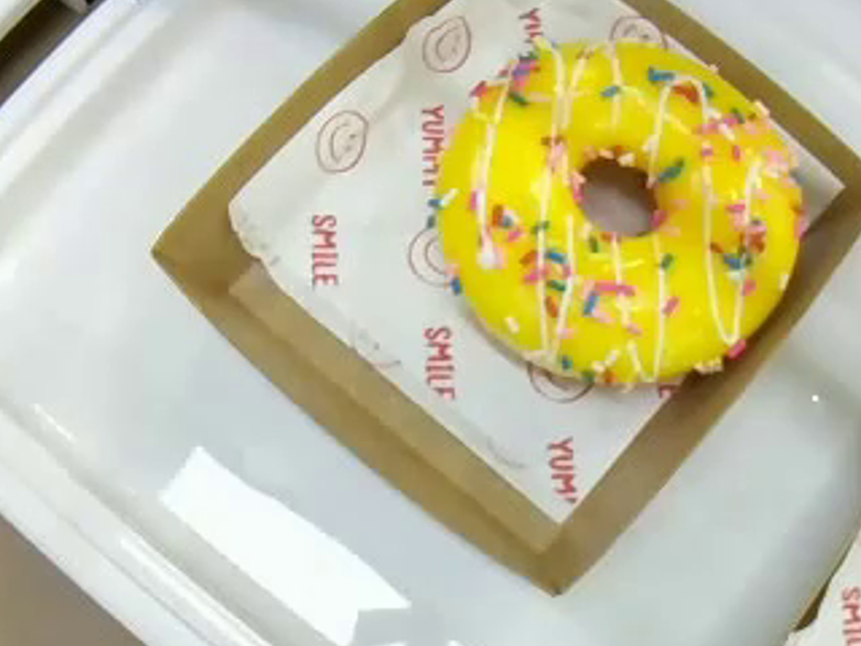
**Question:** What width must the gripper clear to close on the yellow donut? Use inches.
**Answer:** Probably around 3.6 inches.

